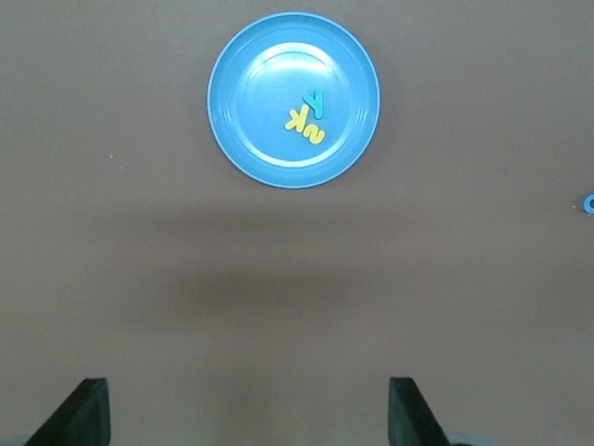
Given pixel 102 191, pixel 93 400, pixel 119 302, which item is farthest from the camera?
pixel 119 302

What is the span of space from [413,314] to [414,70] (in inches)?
12.41

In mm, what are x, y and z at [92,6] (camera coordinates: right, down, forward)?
(-234, -247, 523)

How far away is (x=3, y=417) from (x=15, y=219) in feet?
0.957

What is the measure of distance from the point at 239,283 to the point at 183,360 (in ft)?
0.450

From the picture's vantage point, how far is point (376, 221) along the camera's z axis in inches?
23.98

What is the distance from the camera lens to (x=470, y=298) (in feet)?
2.116

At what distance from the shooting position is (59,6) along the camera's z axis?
0.521 m

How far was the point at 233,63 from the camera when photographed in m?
0.534

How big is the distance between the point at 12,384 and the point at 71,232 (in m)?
0.241

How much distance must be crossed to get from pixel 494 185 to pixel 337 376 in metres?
0.329

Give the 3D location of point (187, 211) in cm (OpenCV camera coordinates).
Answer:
(-13.7, -1.5, 59.2)

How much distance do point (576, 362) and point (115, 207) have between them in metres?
0.661

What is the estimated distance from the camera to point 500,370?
67.7cm

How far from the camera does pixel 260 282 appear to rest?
2.041 feet

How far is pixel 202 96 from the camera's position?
0.556 m

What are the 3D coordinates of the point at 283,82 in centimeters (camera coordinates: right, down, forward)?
(-1.6, -16.4, 55.0)

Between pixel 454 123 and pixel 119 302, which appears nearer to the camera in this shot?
pixel 454 123

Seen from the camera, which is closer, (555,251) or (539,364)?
(555,251)

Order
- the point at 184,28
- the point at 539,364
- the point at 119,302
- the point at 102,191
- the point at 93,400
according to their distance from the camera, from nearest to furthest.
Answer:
the point at 93,400, the point at 184,28, the point at 102,191, the point at 119,302, the point at 539,364

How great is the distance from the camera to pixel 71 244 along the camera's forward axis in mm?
595

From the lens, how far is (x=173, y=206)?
23.21 inches
